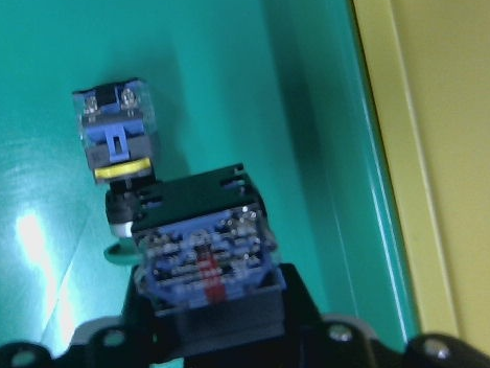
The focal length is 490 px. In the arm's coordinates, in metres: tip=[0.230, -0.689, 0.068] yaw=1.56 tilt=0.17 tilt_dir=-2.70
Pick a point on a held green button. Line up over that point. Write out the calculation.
Held green button: at (120, 253)
Spot straight below the gripper: (212, 293)
Error right in the picture ≈ -0.043 m
Error up in the picture ≈ -0.002 m
Picture right, in the arm's axes = (cos(yaw), sin(yaw)) = (cos(1.56), sin(1.56)) = (0.011, 1.000)
Picture up, in the arm's axes = (-sin(yaw), cos(yaw)) = (-1.000, 0.011)
Move = error right × picture right + error up × picture up = -0.043 × (0.011, 1.000) + (-0.002) × (-1.000, 0.011) = (0.002, -0.043) m
Goal = tip + move = (0.230, -0.689) + (0.002, -0.043) = (0.232, -0.732) m
Length of the move = √(0.002² + (-0.043)²) = 0.043 m
Lined up to begin with (within 0.02 m)? 0.043 ≥ 0.02, so no
